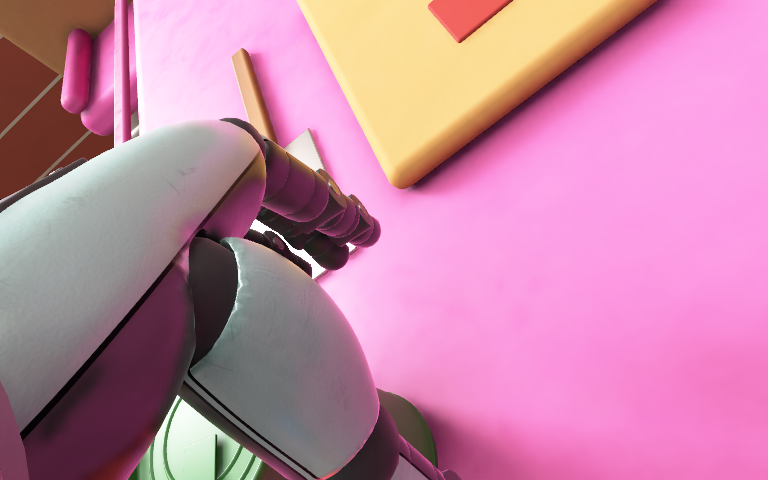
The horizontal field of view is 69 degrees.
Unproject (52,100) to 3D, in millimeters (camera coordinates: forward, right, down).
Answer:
(2178, -1302, -548)

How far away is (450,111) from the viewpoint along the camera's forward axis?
294 millimetres

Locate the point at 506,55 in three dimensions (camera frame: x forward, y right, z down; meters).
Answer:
(0.290, 0.064, -0.096)

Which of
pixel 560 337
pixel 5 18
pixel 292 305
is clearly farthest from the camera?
pixel 5 18

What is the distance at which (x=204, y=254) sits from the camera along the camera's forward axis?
0.088 m

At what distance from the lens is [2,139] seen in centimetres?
222.3

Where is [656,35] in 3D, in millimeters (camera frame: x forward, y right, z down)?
(266, 131, -98)

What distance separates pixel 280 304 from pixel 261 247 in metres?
0.012

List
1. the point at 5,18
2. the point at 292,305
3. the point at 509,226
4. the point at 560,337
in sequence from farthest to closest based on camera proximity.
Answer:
the point at 5,18 > the point at 509,226 > the point at 560,337 > the point at 292,305

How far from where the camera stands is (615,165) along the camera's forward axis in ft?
0.812

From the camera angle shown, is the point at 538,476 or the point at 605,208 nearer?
the point at 538,476

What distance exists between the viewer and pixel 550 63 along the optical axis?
27.6cm

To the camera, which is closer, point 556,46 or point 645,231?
point 645,231

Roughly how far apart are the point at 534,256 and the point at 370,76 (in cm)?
16.6

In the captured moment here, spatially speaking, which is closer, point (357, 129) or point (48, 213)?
point (48, 213)

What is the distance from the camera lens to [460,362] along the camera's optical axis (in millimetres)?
246

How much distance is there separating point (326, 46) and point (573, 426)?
299mm

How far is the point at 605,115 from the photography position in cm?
26.2

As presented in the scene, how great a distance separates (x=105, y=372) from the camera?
0.207ft

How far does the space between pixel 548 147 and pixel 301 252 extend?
0.153 meters

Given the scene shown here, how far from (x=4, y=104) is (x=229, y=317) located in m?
2.555

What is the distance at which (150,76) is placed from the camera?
598mm

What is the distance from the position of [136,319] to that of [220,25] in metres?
0.552
